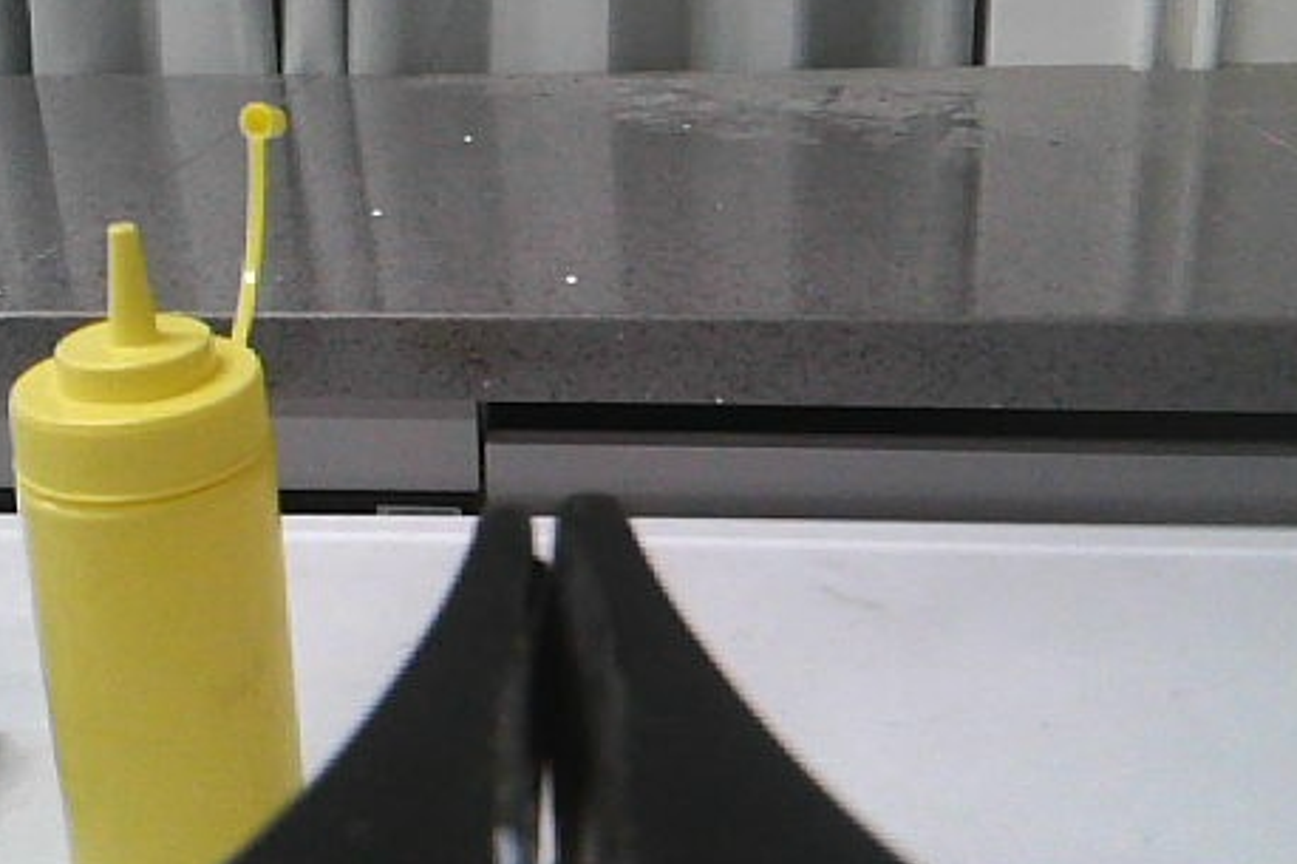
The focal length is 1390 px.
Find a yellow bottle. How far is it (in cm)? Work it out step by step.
Position in the image: (143, 423)
Endpoints: (35, 593), (282, 557)
Size in the image = √((282 - 35)² + (593 - 557)²) = 250 px
True size ≈ 5.9 cm
Distance from the camera = focal length × true size / size in the image = 1390 × 5.9 / 250 = 32.8 cm
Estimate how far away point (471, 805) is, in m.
0.072
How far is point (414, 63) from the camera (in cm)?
121.2
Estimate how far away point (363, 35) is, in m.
1.184
